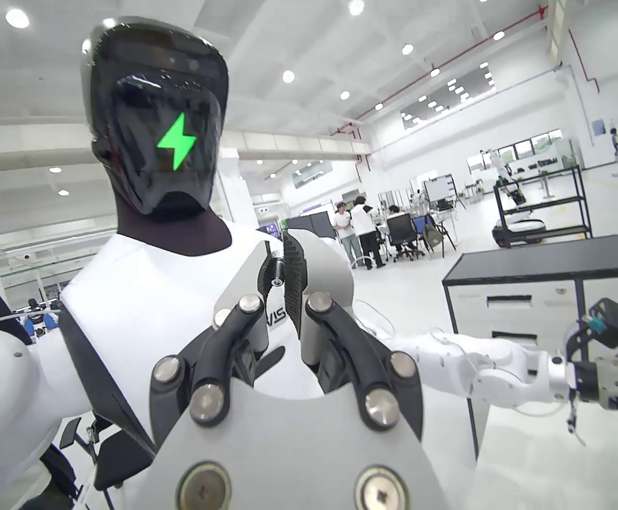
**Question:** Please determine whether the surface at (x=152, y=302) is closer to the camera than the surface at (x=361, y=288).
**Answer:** yes

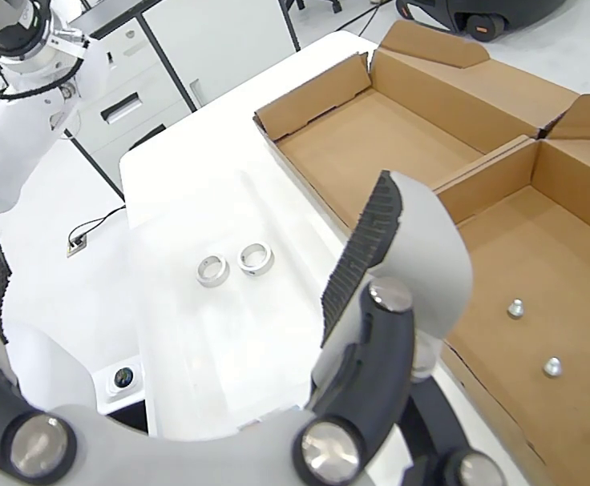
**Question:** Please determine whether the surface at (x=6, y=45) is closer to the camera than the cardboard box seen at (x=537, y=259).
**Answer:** yes

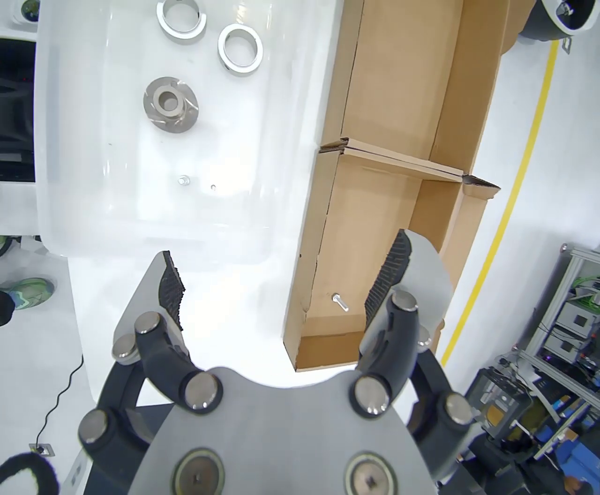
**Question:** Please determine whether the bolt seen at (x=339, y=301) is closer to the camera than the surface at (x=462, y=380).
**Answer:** yes

